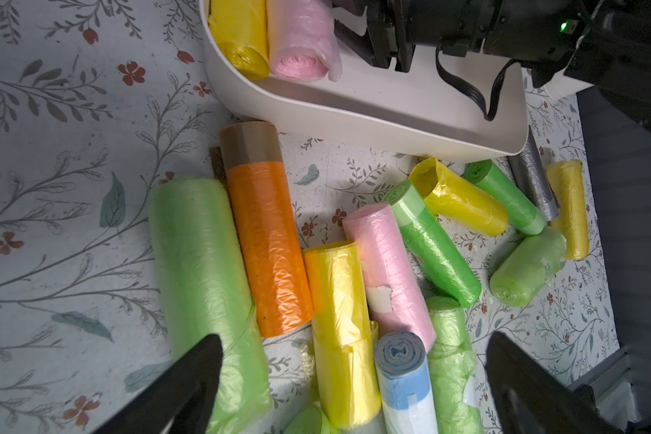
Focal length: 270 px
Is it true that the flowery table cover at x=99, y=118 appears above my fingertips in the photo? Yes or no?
yes
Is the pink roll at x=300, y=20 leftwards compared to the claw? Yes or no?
yes
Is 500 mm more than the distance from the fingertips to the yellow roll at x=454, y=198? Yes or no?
yes
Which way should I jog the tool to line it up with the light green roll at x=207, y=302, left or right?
left
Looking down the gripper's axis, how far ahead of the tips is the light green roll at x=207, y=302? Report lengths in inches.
roughly 2.2 in
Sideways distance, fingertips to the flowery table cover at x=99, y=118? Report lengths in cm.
left by 17.4 cm
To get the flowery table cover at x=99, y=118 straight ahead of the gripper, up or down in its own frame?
up
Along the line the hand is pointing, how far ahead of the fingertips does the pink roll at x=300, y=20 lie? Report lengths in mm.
roughly 175 mm
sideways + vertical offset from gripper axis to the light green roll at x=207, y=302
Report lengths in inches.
left by 3.4 in and down by 1.6 in
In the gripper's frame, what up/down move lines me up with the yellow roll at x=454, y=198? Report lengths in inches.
down by 1.8 in
